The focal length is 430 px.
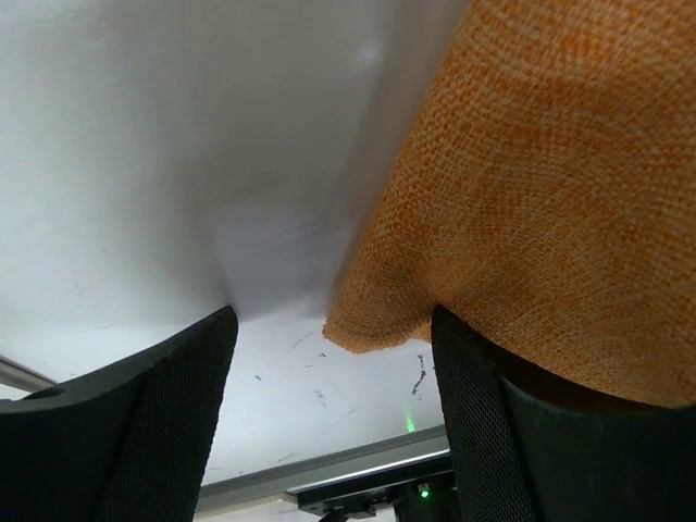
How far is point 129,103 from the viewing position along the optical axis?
8.7 centimetres

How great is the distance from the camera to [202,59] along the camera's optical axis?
0.082 meters

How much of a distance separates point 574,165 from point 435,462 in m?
0.264

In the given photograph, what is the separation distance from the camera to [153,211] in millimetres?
109

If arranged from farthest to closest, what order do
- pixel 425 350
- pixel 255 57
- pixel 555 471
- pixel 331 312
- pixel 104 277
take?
pixel 425 350 → pixel 331 312 → pixel 104 277 → pixel 255 57 → pixel 555 471

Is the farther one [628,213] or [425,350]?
[425,350]

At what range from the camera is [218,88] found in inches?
3.42

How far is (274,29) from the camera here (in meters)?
0.079

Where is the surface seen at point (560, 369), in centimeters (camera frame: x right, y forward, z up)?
(6.5, 13.0, -3.2)

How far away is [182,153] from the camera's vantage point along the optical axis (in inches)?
3.83

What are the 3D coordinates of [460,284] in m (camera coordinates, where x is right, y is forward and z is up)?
(0.033, 0.127, -0.006)

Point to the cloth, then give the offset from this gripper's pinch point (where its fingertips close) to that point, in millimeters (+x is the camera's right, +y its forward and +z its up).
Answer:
(544, 196), offset (52, -51, 33)

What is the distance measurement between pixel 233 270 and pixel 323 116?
2.25 inches

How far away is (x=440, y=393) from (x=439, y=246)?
0.048 m

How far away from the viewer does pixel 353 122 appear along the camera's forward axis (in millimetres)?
96

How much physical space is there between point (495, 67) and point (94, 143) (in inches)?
3.31

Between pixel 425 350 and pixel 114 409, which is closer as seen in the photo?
pixel 114 409

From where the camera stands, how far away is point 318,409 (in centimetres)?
21.6
